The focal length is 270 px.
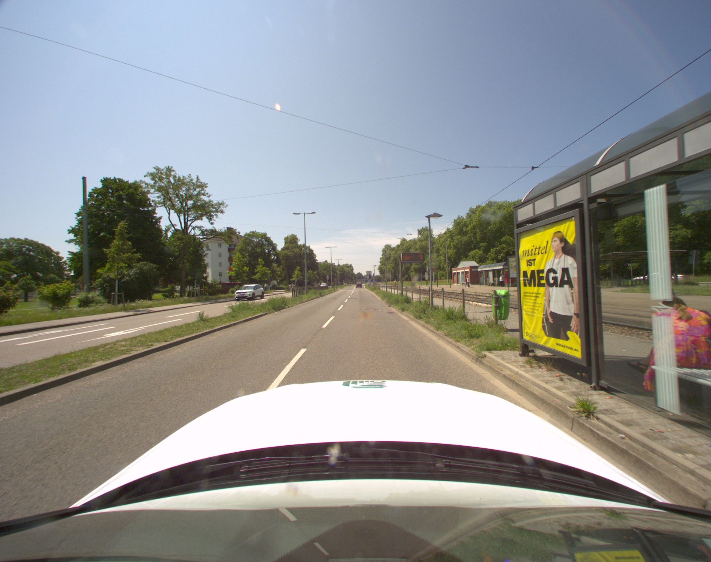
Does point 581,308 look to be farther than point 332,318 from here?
No

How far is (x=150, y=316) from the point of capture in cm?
1530

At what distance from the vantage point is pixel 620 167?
2.68m

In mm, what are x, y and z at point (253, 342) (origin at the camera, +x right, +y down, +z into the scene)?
(-2781, 1610, 6926)

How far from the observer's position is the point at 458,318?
8396 mm

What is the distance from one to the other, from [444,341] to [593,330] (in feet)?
11.8

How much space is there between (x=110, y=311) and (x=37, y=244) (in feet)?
221

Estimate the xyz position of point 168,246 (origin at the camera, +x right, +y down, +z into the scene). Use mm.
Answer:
(-25187, -4218, 34876)

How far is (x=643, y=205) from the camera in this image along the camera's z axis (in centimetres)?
251

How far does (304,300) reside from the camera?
2224 centimetres

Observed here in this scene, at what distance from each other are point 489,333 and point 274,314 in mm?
10460

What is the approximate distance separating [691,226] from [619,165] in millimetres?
65464

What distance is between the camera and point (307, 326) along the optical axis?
9.50 m

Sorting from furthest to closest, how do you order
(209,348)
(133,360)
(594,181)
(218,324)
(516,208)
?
(218,324) > (209,348) > (133,360) > (516,208) > (594,181)

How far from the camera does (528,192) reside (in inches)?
177

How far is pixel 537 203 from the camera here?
12.8 feet

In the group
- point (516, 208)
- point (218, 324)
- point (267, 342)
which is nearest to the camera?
point (516, 208)

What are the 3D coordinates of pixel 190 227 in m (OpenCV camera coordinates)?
(-22.10, -6.69, 34.55)

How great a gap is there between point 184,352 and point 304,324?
4462mm

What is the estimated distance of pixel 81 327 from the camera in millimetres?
11911

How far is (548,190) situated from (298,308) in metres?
15.2

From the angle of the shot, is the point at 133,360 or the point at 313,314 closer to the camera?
the point at 133,360
